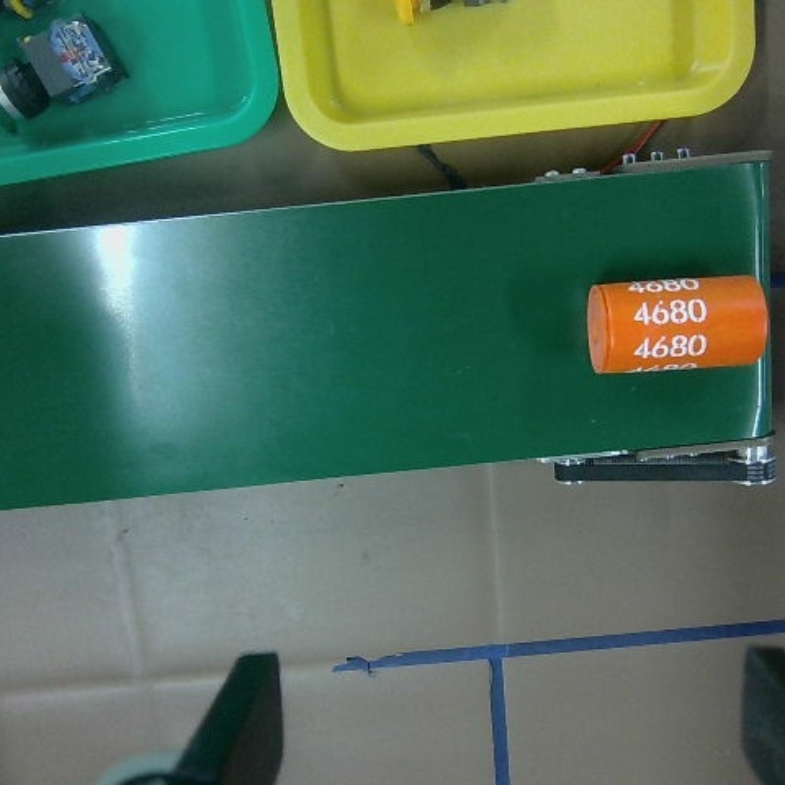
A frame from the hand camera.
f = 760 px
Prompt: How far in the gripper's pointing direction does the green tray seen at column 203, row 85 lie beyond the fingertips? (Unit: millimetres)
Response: 306 mm.

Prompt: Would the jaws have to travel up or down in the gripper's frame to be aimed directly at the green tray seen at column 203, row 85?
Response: Up.

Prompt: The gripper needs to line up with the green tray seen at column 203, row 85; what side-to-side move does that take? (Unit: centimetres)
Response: 15.9 cm left.

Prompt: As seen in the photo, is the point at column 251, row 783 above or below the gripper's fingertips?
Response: Below.

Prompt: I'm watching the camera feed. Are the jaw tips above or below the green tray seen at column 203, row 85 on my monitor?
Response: Below.

